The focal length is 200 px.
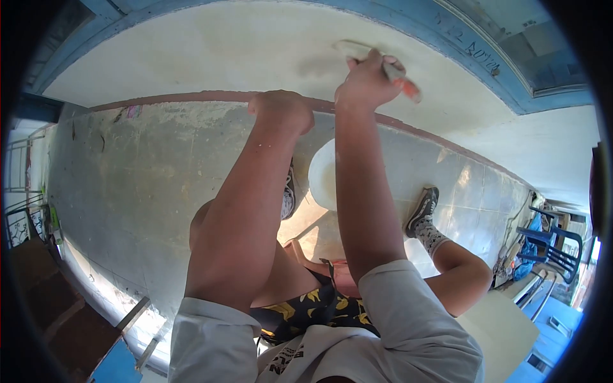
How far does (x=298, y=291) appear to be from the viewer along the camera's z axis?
12.62 inches

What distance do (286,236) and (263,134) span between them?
0.569 meters

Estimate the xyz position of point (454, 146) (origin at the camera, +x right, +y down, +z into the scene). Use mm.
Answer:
(673, -210, 693)

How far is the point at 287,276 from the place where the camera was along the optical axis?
1.030ft

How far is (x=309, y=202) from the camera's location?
715 millimetres

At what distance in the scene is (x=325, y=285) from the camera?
410 mm

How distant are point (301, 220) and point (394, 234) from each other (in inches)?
19.44

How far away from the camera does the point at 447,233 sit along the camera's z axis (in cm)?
80.8

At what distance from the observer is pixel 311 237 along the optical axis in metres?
0.725

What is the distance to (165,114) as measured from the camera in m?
0.602

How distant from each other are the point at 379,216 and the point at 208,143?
25.36 inches

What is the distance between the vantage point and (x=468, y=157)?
77.8 centimetres

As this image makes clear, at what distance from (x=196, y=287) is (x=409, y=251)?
35.44 inches

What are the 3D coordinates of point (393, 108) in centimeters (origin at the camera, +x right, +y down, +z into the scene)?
(26.4, -25.7, 51.7)

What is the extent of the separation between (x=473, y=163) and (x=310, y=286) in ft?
3.515

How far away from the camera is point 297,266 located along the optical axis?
0.347 meters

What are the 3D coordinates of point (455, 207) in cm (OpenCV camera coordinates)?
(77.7, 8.0, 80.5)

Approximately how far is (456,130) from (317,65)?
0.537 meters
